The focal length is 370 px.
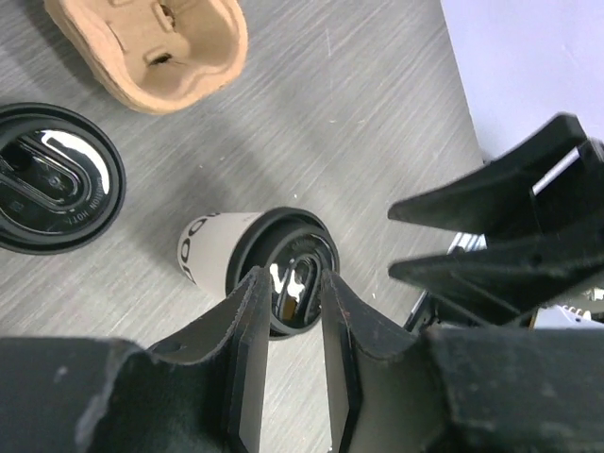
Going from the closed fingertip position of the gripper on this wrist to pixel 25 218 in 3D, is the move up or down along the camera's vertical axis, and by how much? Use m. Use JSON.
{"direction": "up", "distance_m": 0.024}

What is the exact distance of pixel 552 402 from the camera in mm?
31

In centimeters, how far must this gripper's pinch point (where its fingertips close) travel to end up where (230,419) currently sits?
8.6

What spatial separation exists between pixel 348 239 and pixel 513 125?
0.414 metres

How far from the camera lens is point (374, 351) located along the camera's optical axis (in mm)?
66

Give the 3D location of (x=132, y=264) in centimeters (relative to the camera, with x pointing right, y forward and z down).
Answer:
(-13.2, 28.6, 2.8)

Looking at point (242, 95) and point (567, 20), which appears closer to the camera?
point (242, 95)

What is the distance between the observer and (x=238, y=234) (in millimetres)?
229

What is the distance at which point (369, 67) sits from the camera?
43.8cm

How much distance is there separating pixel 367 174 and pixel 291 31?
0.184 m

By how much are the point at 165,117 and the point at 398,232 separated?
1.131 ft

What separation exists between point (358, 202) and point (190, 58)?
0.254 meters

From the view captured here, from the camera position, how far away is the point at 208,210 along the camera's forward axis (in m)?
0.322

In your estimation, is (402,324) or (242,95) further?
(402,324)

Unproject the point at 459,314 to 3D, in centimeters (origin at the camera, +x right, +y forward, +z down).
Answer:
(23.8, 56.1, 13.1)

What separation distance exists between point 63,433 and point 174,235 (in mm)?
290

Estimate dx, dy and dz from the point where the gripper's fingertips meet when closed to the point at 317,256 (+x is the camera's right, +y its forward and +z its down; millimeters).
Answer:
(13, 95, 0)

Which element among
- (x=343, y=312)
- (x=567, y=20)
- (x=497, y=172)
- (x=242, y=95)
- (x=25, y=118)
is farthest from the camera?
(x=567, y=20)

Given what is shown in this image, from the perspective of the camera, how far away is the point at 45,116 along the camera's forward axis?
21.3 centimetres

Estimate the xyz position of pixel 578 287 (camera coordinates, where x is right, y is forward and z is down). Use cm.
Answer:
(14.1, 18.7, 3.0)

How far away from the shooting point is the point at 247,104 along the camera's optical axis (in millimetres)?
336

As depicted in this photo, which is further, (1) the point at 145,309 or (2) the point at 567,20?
(2) the point at 567,20

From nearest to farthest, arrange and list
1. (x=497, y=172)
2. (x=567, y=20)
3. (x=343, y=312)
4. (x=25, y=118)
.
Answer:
(x=343, y=312), (x=25, y=118), (x=497, y=172), (x=567, y=20)

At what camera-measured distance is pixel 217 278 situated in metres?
0.237

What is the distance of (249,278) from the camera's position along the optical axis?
0.126 m

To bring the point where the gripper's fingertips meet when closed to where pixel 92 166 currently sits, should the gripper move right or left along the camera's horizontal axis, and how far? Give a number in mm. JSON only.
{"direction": "left", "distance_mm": 124}

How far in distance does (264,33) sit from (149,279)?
0.790ft
